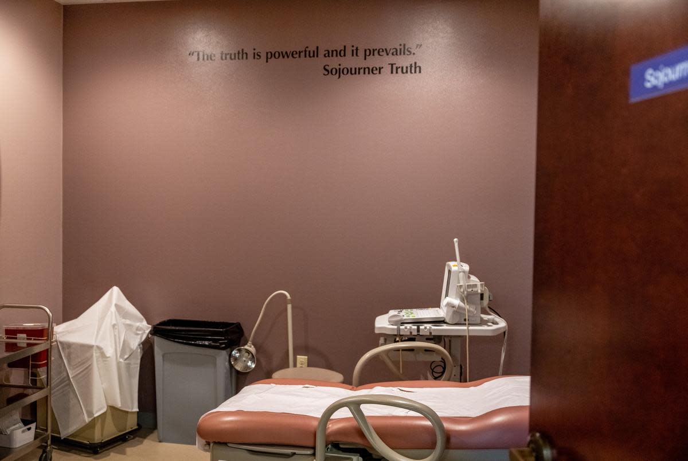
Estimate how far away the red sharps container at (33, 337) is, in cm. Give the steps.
Edges: (25, 323), (25, 368)
True size ≈ 23.2 cm
Size in the image = 368 - 323 = 45 px
Focal length ≈ 570 px
Depth = focal length · true size / size in the image = 570 · 23.2 / 45 = 293.9 cm
